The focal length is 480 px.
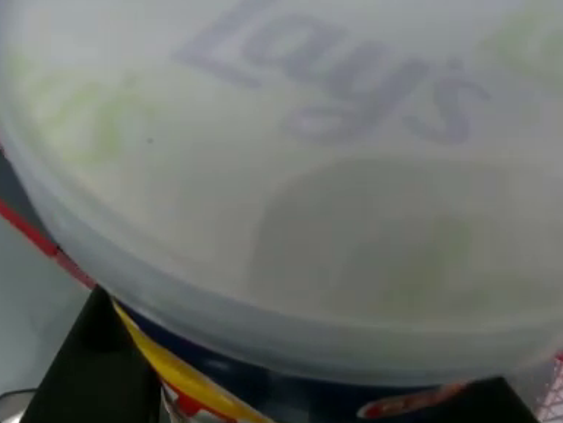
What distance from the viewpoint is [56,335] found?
113.9 cm

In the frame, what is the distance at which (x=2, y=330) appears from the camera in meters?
1.135

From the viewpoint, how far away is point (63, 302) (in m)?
1.172

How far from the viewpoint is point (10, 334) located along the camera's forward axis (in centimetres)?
113.0

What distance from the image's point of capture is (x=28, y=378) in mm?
1089
